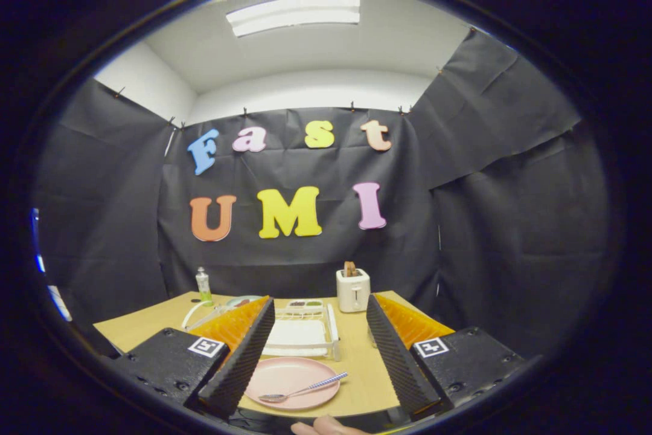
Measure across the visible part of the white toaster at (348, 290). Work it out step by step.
Real size ≈ 12.7 cm
Opposite edges: (336, 291), (370, 289)
Size in pixels = √((370 - 336)² + (291 - 289)²) = 34 px
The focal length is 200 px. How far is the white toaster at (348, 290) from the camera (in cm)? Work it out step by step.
Depth = focal length · real size / size in pixels = 200 · 12.7 / 34 = 74.7 cm
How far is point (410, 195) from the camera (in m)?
1.095
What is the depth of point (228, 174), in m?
1.047
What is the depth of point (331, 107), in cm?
115.6
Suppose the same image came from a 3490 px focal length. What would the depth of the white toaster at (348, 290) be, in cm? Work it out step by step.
Depth = focal length · real size / size in pixels = 3490 · 12.7 / 34 = 1303.6 cm
